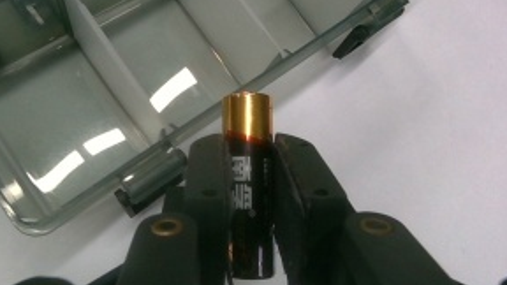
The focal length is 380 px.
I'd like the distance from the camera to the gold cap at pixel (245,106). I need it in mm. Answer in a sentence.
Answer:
Measured from the camera, the gold cap at pixel (245,106) is 93 millimeters away.
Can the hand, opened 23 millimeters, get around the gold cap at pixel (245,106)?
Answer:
yes
